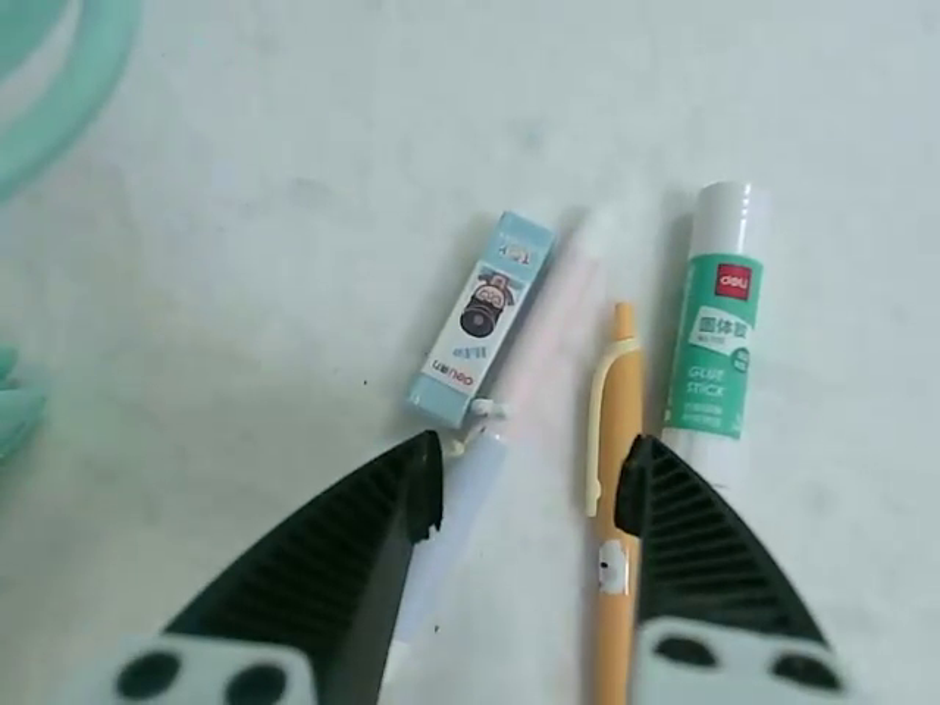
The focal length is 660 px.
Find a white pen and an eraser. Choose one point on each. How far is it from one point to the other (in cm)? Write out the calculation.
White pen: pixel (475, 470), depth ≈ 17.8 cm
Eraser: pixel (497, 287), depth ≈ 17.9 cm
Gap in the image plane ≈ 5.0 cm
Depth gap = 17.9 − 17.8 = 0.1 cm
Total distance = √(gap in the image plane² + depth gap²) = √(5.0² + 0.1²) = 5.0 cm
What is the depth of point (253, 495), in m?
0.185
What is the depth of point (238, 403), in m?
0.189
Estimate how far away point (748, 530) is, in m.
0.101
